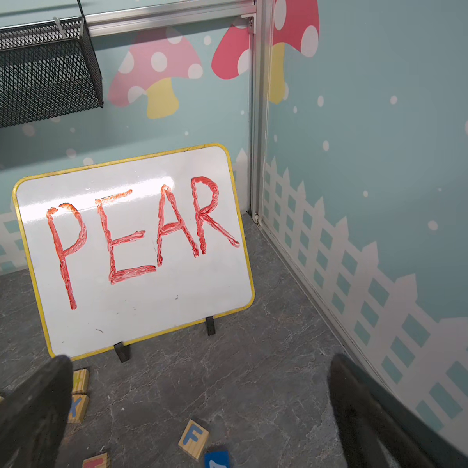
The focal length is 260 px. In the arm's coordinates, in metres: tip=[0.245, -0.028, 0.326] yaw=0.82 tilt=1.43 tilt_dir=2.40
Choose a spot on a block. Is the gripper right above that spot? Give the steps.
Block: at (195, 437)
Where the gripper would land: below the image
Gap right in the image ≈ -0.039 m
Gap up in the image ≈ 0.086 m
Image right, in the arm's axes = (cos(yaw), sin(yaw)) = (cos(0.82), sin(0.82)) = (0.682, 0.731)
Image up, in the arm's axes = (-sin(yaw), cos(yaw)) = (-0.731, 0.682)
Move = gap right × image right + gap up × image up = -0.039 × (0.682, 0.731) + 0.086 × (-0.731, 0.682) = (-0.089, 0.030) m
New position = tip + move = (0.245, -0.028) + (-0.089, 0.030) = (0.156, 0.002) m
Distance to move = √((-0.089)² + 0.030²) = 0.094 m
Lined up (within 0.02 m)? 0.094 ≥ 0.02, so no
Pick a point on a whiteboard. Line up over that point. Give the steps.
Whiteboard: at (130, 298)
Where the gripper would land: below the image
Gap right in the image ≈ -0.144 m
Gap up in the image ≈ 0.248 m
Image right, in the arm's axes = (cos(yaw), sin(yaw)) = (cos(0.82), sin(0.82)) = (0.682, 0.731)
Image up, in the arm's axes = (-sin(yaw), cos(yaw)) = (-0.731, 0.682)
Move = gap right × image right + gap up × image up = -0.144 × (0.682, 0.731) + 0.248 × (-0.731, 0.682) = (-0.279, 0.064) m
New position = tip + move = (0.245, -0.028) + (-0.279, 0.064) = (-0.034, 0.036) m
Distance to move = √((-0.279)² + 0.064²) = 0.286 m
Lined up before the move (within 0.02 m)? 0.286 ≥ 0.02, so no
